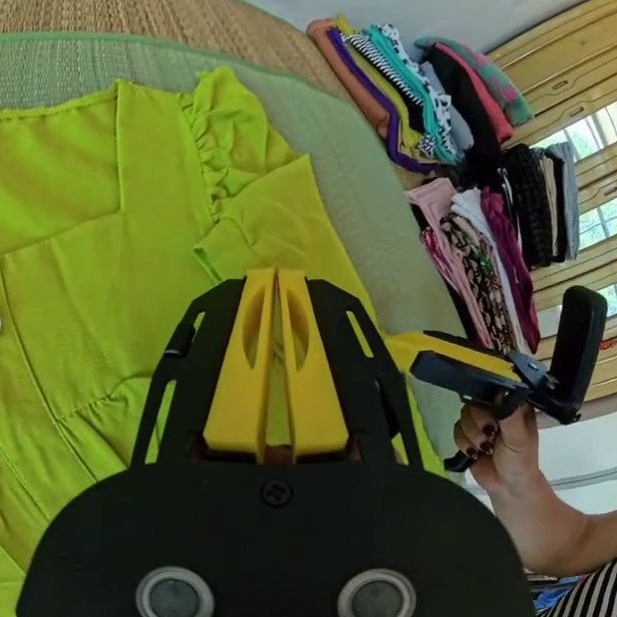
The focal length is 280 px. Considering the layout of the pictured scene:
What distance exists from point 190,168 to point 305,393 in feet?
0.662

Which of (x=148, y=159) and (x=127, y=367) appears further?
(x=148, y=159)

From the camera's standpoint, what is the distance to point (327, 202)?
33.6cm

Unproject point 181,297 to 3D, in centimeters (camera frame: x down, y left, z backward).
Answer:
(-0.7, 8.3, -17.1)

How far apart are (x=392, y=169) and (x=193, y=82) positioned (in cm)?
46.7

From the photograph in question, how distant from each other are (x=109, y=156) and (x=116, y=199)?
39 millimetres

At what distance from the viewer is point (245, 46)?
32.4cm

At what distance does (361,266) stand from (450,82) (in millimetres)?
979

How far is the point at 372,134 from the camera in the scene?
566mm

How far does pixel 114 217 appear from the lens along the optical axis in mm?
147

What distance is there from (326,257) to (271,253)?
6.9 centimetres

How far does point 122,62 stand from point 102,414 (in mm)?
317

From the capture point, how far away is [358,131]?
0.503 meters

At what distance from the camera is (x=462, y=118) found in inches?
31.25

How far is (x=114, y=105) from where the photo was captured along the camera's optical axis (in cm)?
15.5

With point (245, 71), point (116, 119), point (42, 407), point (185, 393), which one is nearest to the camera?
point (185, 393)

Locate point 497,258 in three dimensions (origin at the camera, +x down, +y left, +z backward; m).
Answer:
(-0.096, -0.408, -0.518)

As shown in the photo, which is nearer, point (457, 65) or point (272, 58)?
point (272, 58)

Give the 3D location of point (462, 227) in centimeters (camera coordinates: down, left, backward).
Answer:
(-16.5, -33.3, -53.7)

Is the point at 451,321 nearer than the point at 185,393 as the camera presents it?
No

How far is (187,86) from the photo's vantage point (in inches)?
8.72

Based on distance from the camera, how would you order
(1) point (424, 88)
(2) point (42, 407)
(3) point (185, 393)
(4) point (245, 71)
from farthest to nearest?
(1) point (424, 88)
(4) point (245, 71)
(2) point (42, 407)
(3) point (185, 393)

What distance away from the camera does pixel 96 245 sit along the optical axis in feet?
0.449
